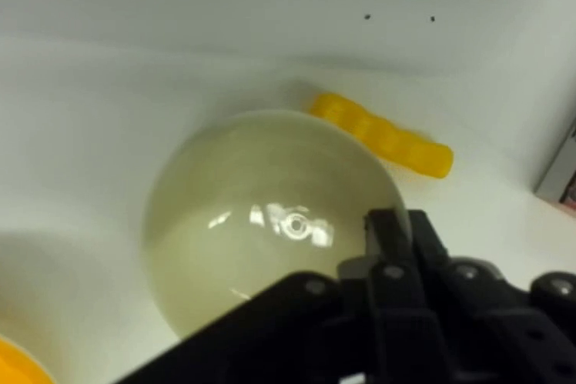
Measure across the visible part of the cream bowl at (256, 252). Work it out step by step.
Real span ≈ 8.0 cm
Opposite edges: (141, 249), (382, 164)
Span in the image = √((382 - 141)² + (249 - 164)²) = 256 px
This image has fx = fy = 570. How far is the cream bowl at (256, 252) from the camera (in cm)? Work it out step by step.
Depth = focal length · real span / span in the image = 570 · 8.0 / 256 = 17.8 cm
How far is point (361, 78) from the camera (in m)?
0.20
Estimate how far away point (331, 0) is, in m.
0.19
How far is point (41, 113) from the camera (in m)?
0.18
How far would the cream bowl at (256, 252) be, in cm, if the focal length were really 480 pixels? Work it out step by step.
Depth = focal length · real span / span in the image = 480 · 8.0 / 256 = 15.0 cm
